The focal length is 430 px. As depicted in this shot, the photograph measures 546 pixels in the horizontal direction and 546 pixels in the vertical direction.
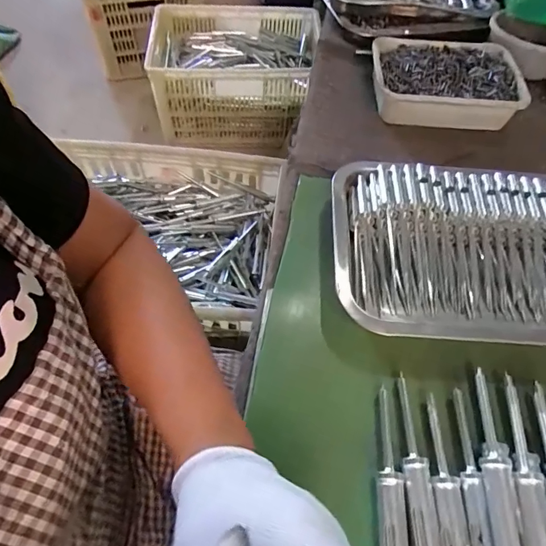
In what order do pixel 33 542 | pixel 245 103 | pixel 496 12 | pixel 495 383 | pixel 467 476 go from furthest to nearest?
pixel 245 103 > pixel 496 12 > pixel 495 383 > pixel 467 476 > pixel 33 542

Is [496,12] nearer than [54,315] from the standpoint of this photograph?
No

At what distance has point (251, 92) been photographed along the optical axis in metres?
1.072

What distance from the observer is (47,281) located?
0.233 m

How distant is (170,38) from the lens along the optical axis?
3.866 feet

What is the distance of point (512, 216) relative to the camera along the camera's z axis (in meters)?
0.393

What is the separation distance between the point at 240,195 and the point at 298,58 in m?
0.535

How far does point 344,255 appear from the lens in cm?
37.7

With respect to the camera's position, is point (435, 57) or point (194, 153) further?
point (194, 153)

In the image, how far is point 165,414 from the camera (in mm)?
283

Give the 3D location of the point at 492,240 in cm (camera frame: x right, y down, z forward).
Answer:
(21.0, -3.1, 40.8)

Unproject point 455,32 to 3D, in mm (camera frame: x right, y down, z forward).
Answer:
(245, -322, 564)

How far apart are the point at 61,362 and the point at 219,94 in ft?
3.221

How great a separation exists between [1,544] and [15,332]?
0.307ft

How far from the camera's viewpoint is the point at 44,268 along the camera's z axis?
0.766 feet

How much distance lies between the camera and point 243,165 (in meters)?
0.832

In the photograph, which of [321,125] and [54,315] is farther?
[321,125]

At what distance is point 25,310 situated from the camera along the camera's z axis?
8.51 inches

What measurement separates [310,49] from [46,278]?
113.5cm

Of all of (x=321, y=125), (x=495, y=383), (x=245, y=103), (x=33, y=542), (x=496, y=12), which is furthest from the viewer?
(x=245, y=103)

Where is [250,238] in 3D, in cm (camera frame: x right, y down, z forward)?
(-4.4, -7.0, 85.0)

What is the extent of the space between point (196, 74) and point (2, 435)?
3.235ft

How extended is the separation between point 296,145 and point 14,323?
13.41 inches
